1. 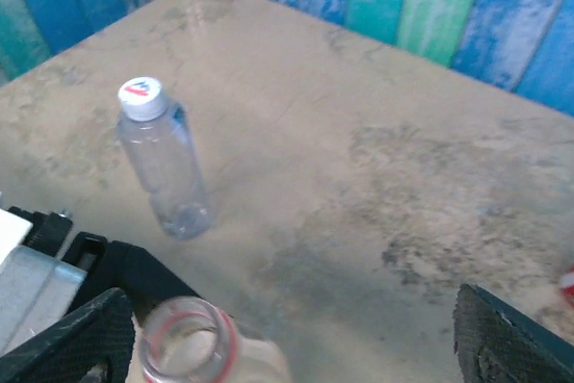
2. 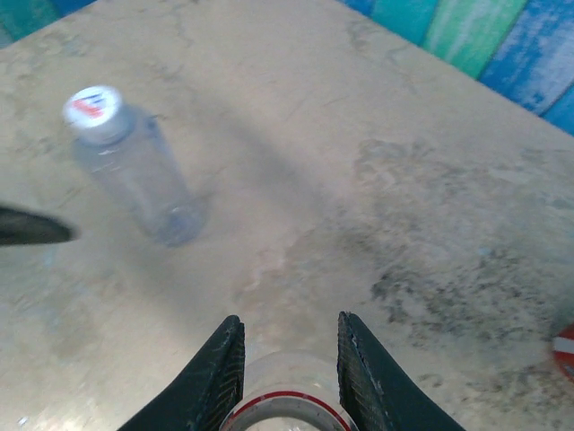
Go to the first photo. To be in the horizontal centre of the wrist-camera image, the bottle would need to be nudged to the right.
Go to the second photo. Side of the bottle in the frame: left.
